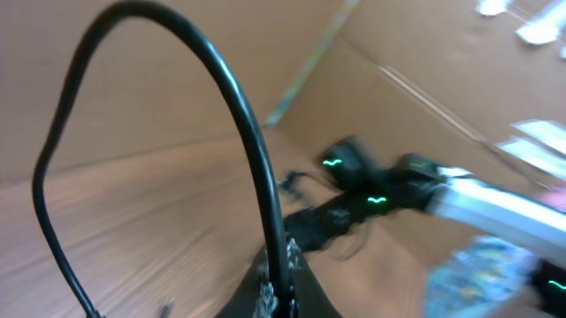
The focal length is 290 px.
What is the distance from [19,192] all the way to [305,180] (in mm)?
762

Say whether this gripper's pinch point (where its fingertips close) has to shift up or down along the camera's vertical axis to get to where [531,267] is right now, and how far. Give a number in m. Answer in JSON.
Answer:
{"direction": "down", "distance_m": 0.123}

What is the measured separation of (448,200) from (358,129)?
0.70 m

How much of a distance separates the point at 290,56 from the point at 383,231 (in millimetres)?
706

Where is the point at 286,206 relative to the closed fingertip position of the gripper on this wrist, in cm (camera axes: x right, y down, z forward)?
(1.0, 10.2, 73.8)

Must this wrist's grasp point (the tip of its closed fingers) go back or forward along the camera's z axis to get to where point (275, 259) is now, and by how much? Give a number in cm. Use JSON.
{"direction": "back", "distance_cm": 2.0}

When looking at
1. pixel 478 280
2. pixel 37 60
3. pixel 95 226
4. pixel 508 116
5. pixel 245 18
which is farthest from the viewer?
pixel 478 280

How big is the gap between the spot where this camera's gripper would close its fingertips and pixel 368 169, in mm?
339

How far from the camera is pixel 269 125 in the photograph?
1203 mm

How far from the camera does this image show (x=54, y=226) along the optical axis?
0.48 m

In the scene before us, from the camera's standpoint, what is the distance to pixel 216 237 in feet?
2.09

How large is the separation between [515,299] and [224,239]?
0.53 metres

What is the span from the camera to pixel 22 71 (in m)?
0.40

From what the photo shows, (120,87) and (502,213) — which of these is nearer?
(502,213)

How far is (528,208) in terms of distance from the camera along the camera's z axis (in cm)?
35.8

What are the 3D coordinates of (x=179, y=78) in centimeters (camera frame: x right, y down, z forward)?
(-23.3, -18.1, 63.6)

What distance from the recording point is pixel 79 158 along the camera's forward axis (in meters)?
0.58

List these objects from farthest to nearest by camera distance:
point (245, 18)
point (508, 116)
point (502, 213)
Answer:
point (508, 116) → point (245, 18) → point (502, 213)

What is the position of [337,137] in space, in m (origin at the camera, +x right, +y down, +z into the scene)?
(0.203, -0.084, 1.095)

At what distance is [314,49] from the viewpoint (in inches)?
40.67

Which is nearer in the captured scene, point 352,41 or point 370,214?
point 370,214

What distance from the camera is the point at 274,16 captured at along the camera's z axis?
737mm

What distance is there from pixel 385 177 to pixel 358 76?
0.70 metres

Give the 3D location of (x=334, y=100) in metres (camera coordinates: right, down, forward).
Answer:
(0.189, -0.220, 1.071)

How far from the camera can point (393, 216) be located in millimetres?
1055

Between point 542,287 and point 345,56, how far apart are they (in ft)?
2.77

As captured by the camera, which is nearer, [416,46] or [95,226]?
[95,226]
